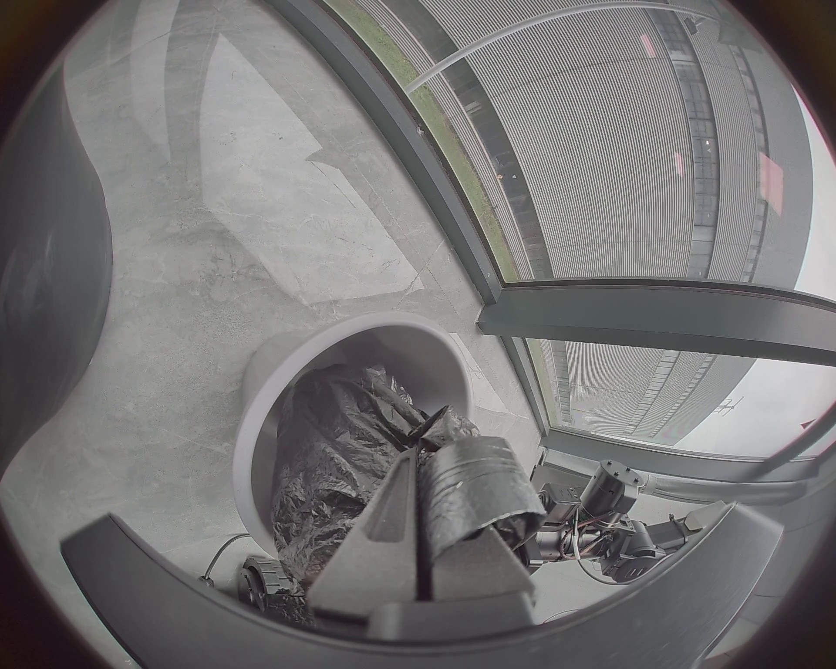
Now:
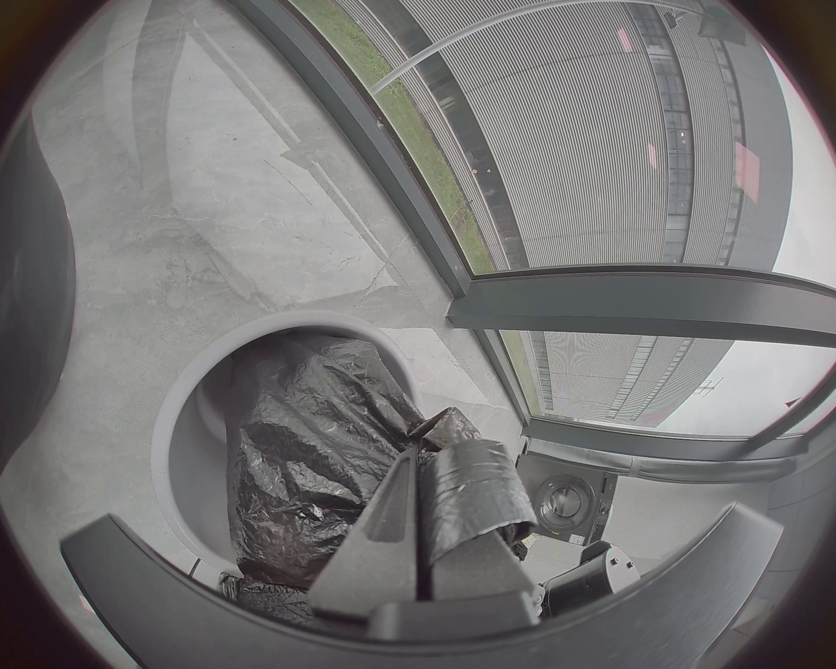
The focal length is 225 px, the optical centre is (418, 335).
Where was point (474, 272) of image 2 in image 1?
[505, 280]
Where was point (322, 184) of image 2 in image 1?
[365, 188]
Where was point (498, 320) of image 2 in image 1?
[527, 329]
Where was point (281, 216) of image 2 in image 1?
[327, 217]
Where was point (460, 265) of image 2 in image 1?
[492, 273]
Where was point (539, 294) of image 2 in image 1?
[569, 304]
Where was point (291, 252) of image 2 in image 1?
[335, 253]
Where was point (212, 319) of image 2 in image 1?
[255, 314]
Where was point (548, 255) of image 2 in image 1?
[572, 264]
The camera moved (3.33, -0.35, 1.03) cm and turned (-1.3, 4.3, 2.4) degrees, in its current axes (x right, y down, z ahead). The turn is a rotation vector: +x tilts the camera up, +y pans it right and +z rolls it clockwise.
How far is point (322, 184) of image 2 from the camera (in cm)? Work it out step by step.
Same point in image 1: (365, 188)
Lens distortion: too large to triangulate
Depth by eye ≈ 31.4 cm
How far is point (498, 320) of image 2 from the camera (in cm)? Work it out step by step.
Same point in image 1: (527, 329)
Lens distortion: small
Without the rotation = (527, 329) rotated by (1.3, -4.3, -2.4) degrees = (507, 320)
Disparity in x = 507 − 498 = 9 px, too small to triangulate
Depth by eye ≈ 53.4 cm
